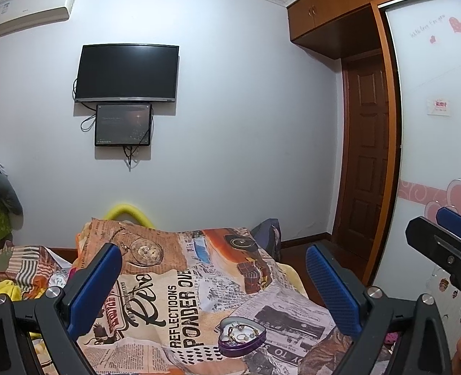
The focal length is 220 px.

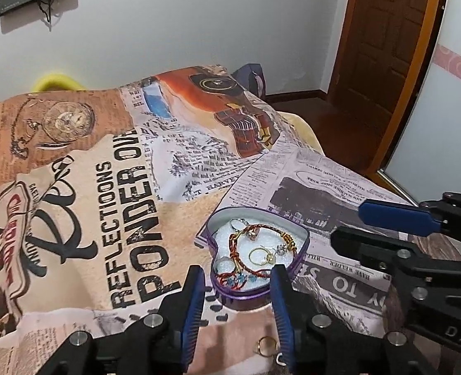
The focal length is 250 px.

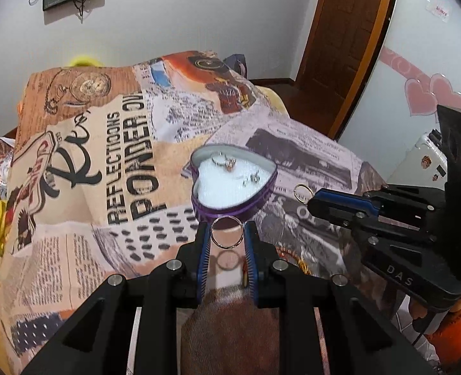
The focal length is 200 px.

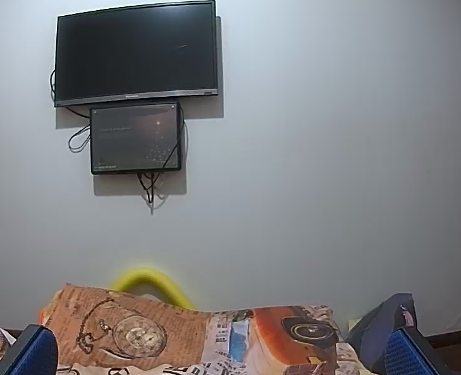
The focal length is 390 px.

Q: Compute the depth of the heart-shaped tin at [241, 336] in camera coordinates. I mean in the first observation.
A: about 0.38 metres
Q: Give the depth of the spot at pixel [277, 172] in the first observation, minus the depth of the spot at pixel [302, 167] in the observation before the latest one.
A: 1.69 metres
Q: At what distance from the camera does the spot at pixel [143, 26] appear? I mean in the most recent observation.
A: about 1.60 metres
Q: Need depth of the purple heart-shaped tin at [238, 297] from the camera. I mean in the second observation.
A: about 0.19 metres
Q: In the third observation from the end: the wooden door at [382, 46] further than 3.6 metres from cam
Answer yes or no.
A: no
